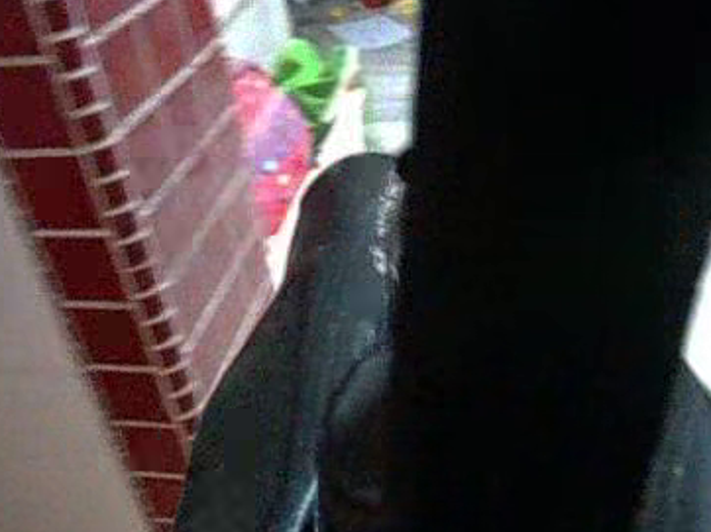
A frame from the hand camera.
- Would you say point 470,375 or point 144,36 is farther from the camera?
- That's point 144,36.
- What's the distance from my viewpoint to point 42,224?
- Point 42,224 sits about 44.2 cm away.
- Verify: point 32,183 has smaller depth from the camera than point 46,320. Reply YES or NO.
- YES.
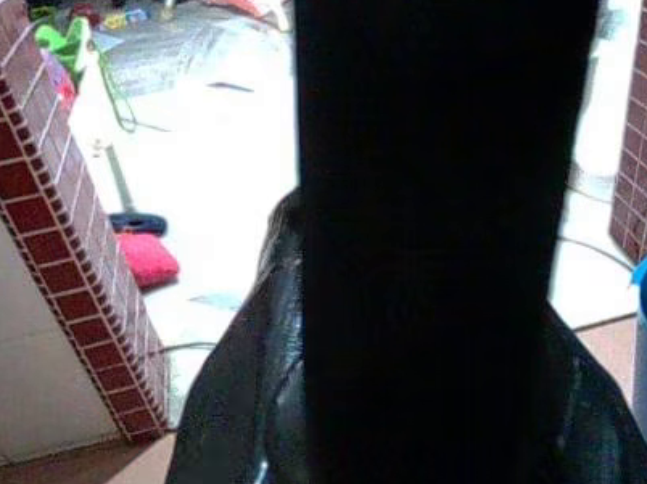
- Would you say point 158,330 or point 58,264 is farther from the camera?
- That's point 158,330.
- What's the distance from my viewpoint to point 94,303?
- Point 94,303 sits about 87.4 cm away.
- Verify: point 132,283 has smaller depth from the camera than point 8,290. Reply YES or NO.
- NO.
